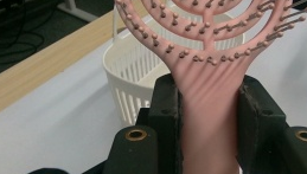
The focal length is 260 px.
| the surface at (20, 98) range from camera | 36.0 cm |
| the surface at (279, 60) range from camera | 39.2 cm |
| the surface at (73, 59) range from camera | 44.4 cm |
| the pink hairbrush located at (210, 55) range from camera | 8.4 cm |
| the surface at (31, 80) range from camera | 41.4 cm |
